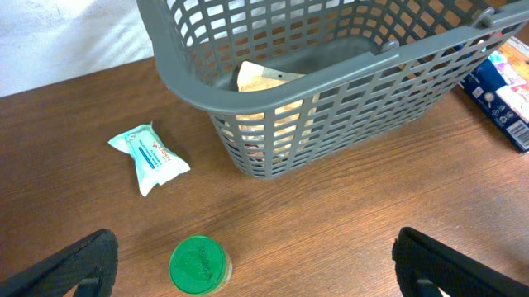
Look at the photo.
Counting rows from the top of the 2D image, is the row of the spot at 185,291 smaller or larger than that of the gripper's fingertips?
The row number is larger for the spot at 185,291.
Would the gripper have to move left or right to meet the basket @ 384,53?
Right, that's it.
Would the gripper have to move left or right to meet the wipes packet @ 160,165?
Left, that's it.
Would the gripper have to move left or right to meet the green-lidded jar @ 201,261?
Left, that's it.
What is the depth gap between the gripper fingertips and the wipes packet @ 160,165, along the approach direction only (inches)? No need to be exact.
The wipes packet @ 160,165 is 12 inches ahead.
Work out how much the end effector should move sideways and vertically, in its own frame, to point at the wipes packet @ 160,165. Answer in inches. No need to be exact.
It's 7 inches left and 6 inches down in the gripper's frame.
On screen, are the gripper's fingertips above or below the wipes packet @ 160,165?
In the frame, the gripper's fingertips are below the wipes packet @ 160,165.
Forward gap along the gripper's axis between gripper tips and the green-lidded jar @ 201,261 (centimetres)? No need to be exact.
Around 16 centimetres to go.
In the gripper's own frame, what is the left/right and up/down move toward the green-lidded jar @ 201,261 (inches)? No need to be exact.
Go 3 inches left and 7 inches down.
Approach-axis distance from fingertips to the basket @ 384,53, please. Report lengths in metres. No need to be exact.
0.14 metres.
